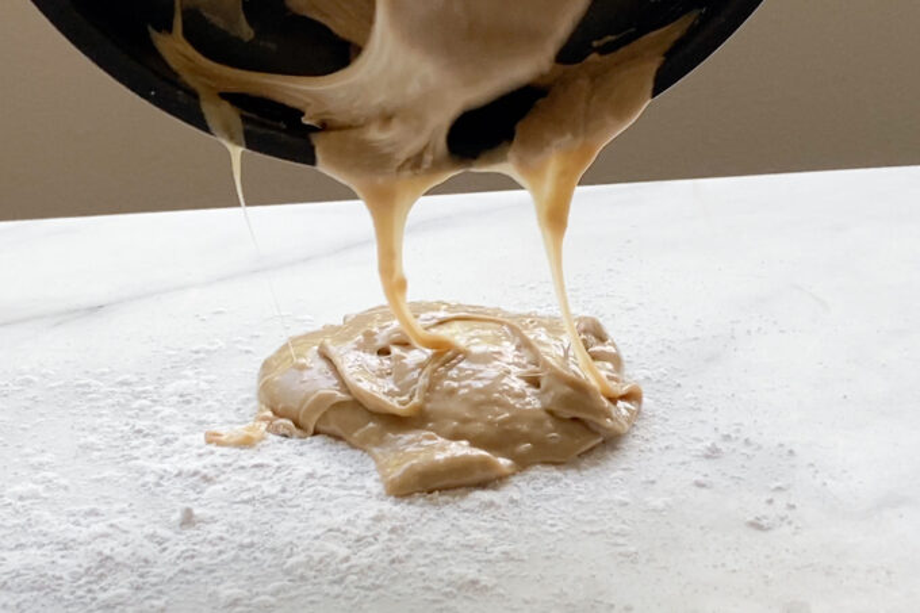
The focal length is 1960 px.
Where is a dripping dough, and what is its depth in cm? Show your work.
Location: (444, 393)
Edge pixels: (213, 433), (639, 393)
Size in pixels = √((639 - 213)² + (433 - 393)²) = 428 px
True size ≈ 15.0 cm
Depth = focal length · true size / size in pixels = 1960 · 15.0 / 428 = 68.7 cm
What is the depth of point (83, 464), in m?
0.678
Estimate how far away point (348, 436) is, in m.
0.683
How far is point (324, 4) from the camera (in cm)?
63.8
